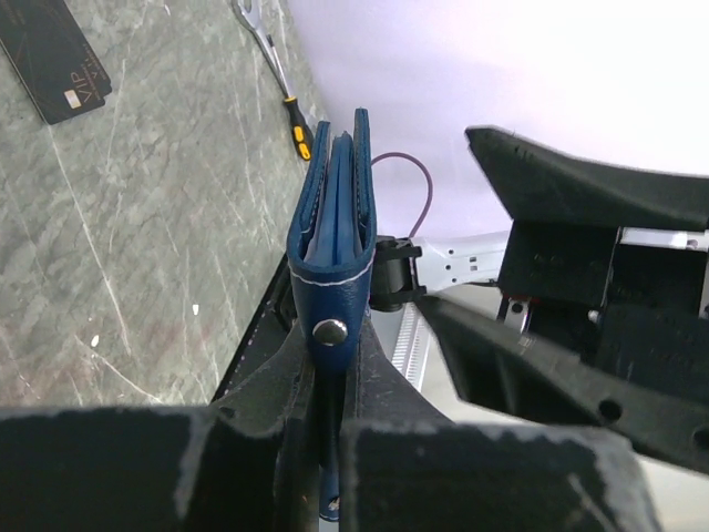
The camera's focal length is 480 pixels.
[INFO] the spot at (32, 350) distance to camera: 0.289 metres
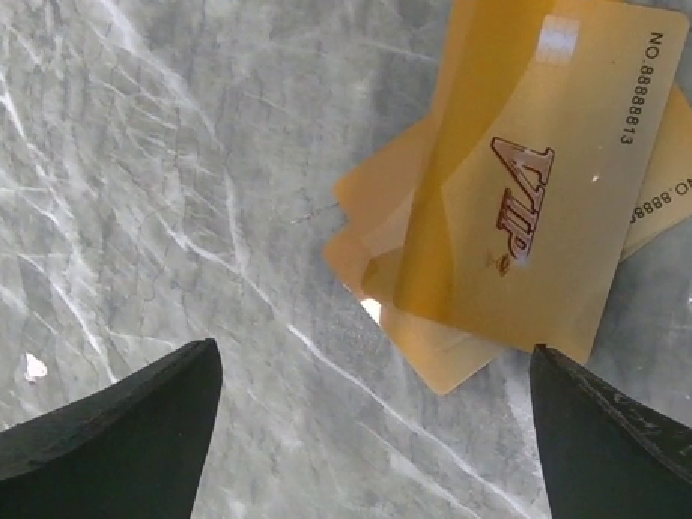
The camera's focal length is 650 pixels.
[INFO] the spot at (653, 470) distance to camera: 0.076 metres
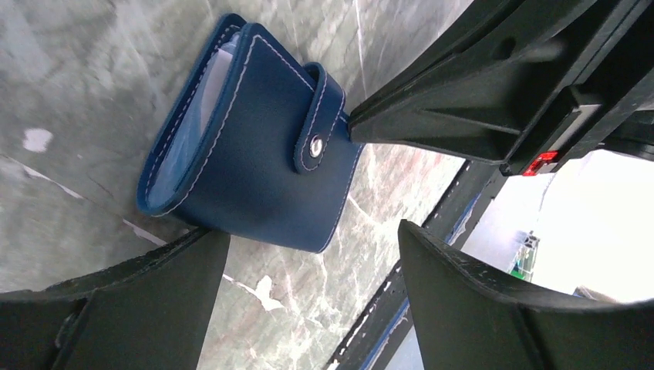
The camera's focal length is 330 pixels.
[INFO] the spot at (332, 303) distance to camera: 0.249 metres
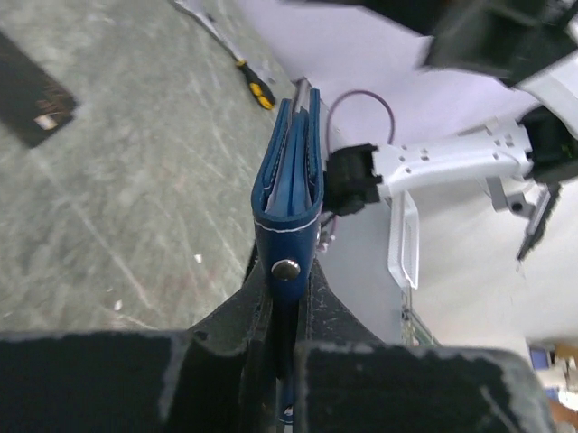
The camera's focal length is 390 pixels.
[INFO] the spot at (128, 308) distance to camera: 0.355 metres
